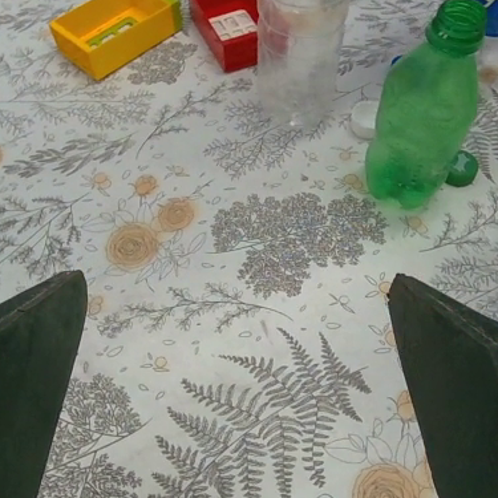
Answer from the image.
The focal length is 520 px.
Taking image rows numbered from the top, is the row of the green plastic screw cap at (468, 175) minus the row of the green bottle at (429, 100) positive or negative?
Positive.
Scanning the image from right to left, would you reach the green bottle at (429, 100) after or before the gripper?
Before.
